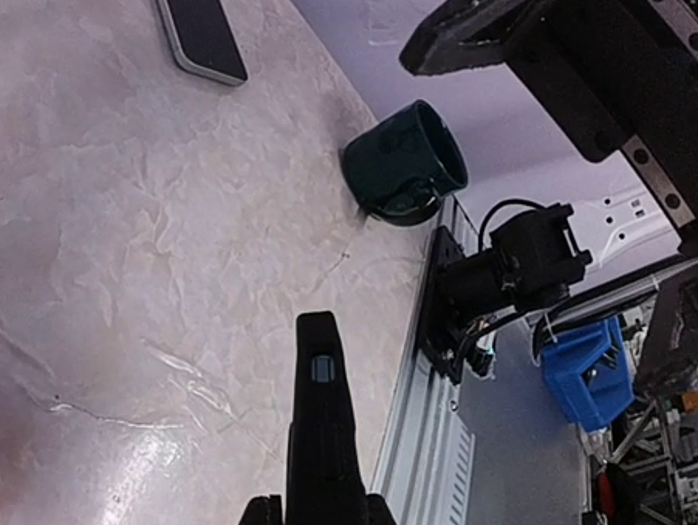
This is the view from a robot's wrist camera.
Depth to the spot at x=141, y=270, please. Answer: 25.8 centimetres
distance from camera to the spot at x=441, y=54? Answer: 12.1 centimetres
Has the spot at x=234, y=400 got more than 50 centimetres of space between it and the camera? True or false? Answer: False
what is distance of the spot at x=152, y=84 to the camera Answer: 31.3 centimetres
What is the Euclidean distance between the spot at x=141, y=270 and the spot at x=373, y=10? Answer: 48.6 centimetres
From this vantage point, how far off is the spot at x=681, y=487? Answer: 289.6 centimetres
At what distance from the camera does the spot at x=373, y=10 appear? Answer: 61.0 centimetres
